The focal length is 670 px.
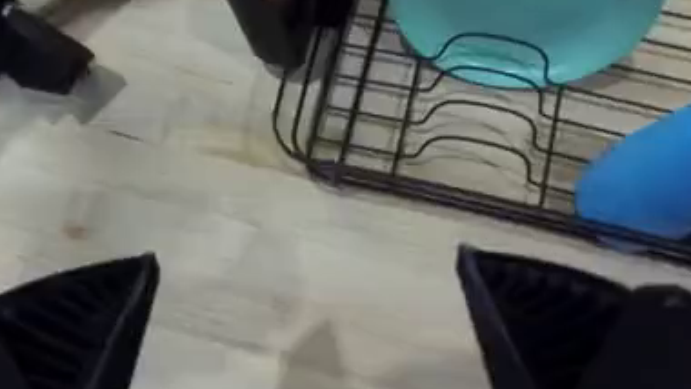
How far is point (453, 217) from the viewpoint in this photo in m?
0.510

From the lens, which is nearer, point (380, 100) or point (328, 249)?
point (328, 249)

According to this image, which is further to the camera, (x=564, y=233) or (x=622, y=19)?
(x=564, y=233)

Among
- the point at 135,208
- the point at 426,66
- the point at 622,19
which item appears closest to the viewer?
the point at 622,19

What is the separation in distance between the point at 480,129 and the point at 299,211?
0.512ft

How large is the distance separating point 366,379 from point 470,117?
217 millimetres

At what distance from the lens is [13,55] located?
449 mm

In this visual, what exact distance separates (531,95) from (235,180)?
0.798ft

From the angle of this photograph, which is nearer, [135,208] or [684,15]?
[135,208]

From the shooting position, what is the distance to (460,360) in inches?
18.95

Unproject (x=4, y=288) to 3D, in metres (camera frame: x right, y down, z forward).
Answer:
(-0.260, 0.072, 0.489)

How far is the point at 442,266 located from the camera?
0.499 meters

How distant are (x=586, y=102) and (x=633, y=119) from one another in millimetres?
37

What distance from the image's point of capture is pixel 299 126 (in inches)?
20.82

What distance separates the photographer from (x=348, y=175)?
0.499 metres

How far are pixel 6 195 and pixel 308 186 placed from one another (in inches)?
9.38

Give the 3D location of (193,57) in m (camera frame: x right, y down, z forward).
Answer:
(-0.125, -0.113, 0.542)

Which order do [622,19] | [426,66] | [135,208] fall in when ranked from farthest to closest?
[426,66], [135,208], [622,19]

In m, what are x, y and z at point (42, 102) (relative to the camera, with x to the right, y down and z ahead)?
(-0.247, -0.075, 0.529)

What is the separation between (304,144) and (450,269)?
14.8 cm

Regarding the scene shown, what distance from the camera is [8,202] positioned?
50.5cm

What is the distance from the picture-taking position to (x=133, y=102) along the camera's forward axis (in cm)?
53.0

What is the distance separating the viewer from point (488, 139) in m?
0.528
